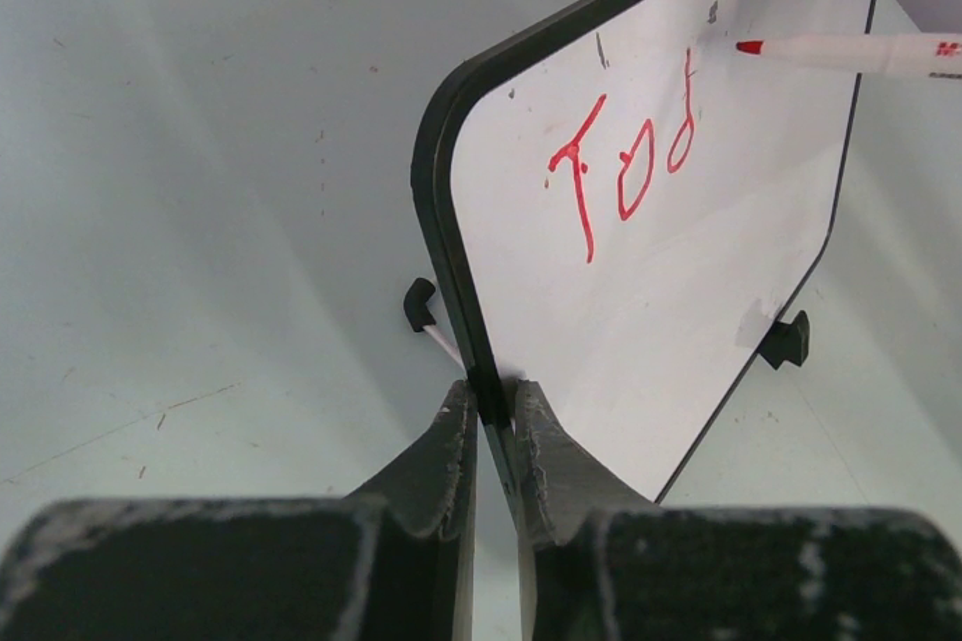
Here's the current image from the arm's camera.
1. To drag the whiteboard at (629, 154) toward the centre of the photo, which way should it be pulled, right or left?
left
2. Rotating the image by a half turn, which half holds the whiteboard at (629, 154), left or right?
left
